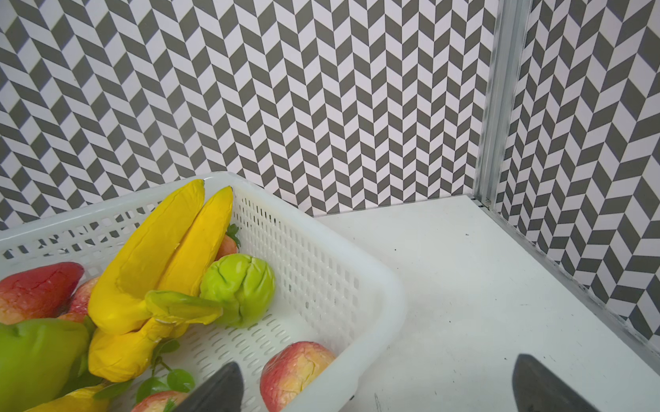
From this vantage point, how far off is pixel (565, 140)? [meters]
Approximately 0.303 meters.
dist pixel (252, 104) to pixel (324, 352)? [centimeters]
They're about 35.2 centimeters apart.
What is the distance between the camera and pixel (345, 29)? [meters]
About 0.387 meters from the camera.
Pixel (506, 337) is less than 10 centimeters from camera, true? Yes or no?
No.
